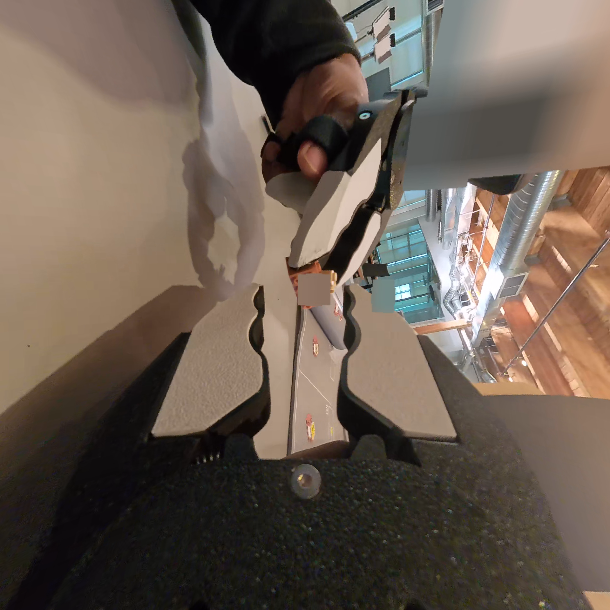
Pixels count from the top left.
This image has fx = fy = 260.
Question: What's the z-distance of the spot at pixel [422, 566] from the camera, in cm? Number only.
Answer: 4.0

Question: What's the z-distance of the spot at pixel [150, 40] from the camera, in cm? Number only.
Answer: 16.7

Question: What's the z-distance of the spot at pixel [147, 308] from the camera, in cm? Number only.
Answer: 12.1

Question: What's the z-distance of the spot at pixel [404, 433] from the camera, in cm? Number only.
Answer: 6.2

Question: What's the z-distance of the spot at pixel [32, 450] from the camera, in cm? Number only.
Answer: 7.5

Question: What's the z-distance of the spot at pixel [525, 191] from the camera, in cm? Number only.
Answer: 289.4

